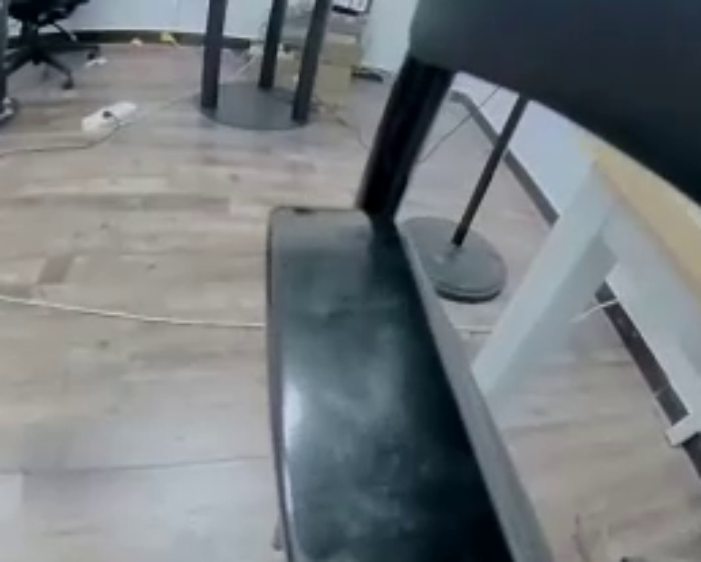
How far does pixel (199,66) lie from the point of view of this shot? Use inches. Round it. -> about 72 inches
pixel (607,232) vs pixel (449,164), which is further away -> pixel (449,164)
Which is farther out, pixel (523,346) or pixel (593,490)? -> pixel (593,490)
